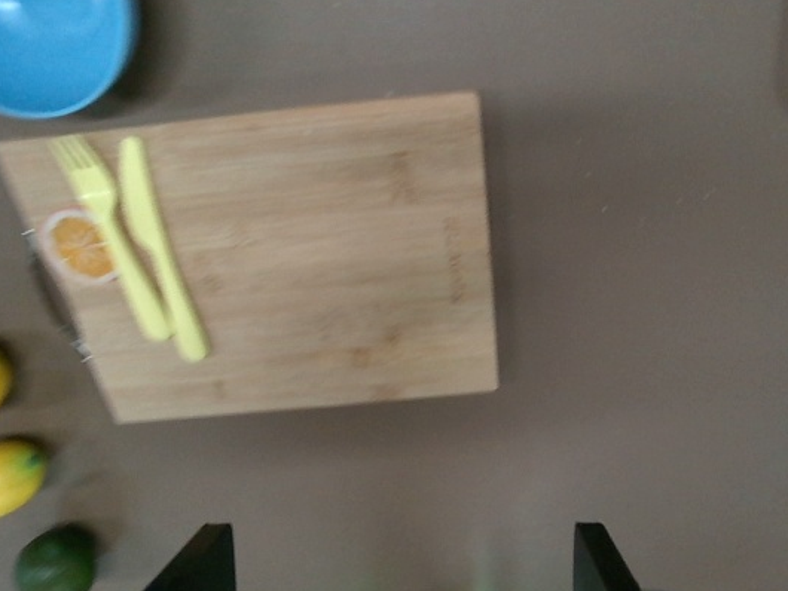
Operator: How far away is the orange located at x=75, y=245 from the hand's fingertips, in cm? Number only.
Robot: 37.9
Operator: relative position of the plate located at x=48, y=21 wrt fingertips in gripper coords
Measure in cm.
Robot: left 23.3 / up 22.8 / forward 20.9
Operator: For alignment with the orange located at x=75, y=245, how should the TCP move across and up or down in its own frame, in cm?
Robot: left 25.8 / up 9.3
